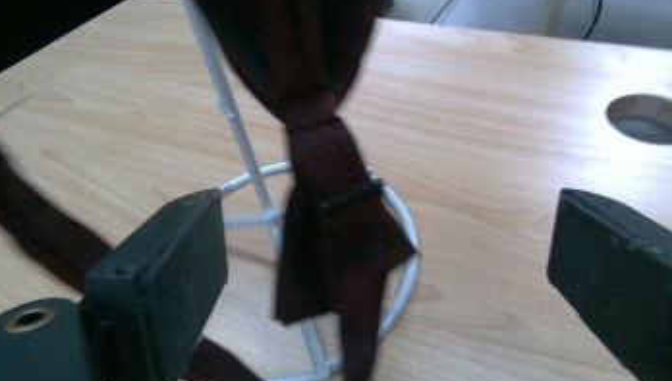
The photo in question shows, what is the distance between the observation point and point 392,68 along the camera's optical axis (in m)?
0.324

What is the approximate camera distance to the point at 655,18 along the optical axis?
1480 millimetres

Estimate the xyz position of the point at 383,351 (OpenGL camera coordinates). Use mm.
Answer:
(21, -69, -179)

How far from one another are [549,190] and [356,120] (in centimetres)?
13.0

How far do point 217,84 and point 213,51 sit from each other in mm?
12

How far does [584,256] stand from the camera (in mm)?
84

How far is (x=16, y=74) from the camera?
1.385 feet

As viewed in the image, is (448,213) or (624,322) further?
(448,213)

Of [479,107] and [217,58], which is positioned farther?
[479,107]

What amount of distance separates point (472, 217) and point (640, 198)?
8.6 cm

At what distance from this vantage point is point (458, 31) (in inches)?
13.66

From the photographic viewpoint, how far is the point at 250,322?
0.198 m

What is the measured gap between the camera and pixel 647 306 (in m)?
0.067

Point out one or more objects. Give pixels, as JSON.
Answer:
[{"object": "tie", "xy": [319, 175]}]

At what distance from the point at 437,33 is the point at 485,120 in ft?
0.399

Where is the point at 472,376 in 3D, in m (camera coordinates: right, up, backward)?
(0.055, -0.074, -0.165)

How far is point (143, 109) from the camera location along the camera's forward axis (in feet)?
1.115
